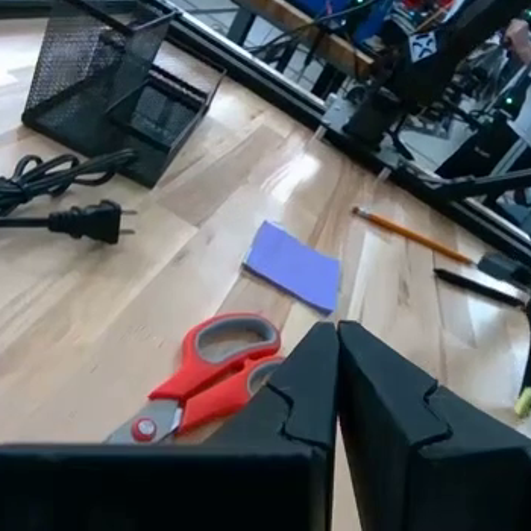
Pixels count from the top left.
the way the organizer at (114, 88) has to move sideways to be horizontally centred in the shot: right.
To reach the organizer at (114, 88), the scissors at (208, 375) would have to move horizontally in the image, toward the left.
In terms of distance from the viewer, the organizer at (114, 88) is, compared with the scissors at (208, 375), farther.
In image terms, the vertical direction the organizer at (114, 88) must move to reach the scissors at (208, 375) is down.
